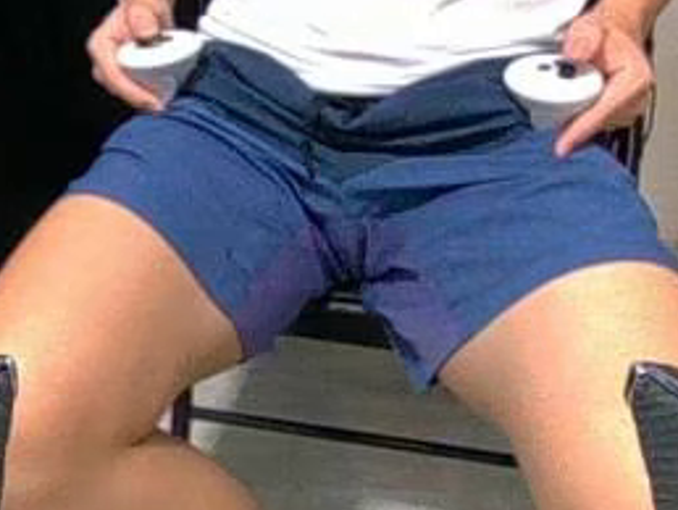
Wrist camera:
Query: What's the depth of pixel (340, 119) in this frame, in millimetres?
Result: 781 mm
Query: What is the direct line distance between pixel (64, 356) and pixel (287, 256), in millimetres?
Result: 204 mm
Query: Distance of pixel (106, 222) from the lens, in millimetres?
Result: 705 mm
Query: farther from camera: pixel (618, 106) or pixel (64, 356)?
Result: pixel (618, 106)
